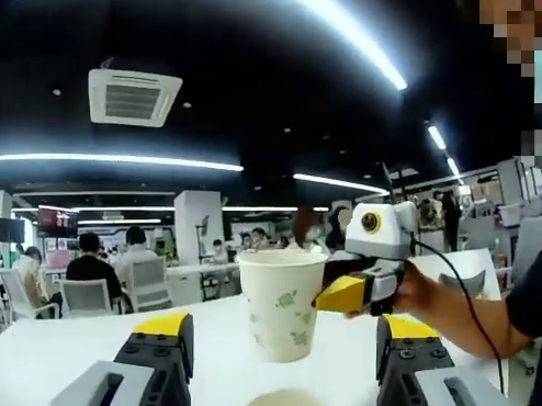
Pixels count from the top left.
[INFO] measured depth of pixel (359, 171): 521 centimeters
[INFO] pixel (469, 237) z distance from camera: 275 centimeters
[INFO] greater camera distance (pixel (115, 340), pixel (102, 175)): Pixel (102, 175)
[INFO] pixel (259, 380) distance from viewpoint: 36 centimeters
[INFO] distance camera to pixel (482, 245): 241 centimeters
